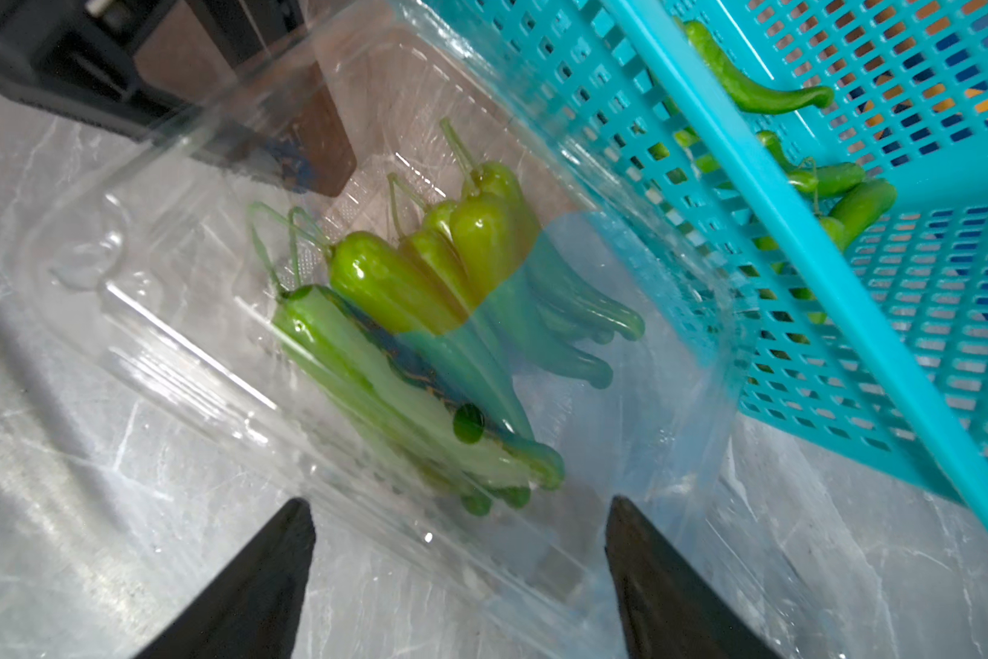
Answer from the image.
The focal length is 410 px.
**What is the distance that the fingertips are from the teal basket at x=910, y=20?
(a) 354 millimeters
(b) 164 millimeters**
a

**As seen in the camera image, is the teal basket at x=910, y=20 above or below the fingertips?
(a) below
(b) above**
b

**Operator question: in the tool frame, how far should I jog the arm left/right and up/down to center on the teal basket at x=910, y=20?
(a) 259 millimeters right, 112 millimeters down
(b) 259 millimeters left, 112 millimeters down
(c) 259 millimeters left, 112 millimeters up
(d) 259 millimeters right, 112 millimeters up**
d

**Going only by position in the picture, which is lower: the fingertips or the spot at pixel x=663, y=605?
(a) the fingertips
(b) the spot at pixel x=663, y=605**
b

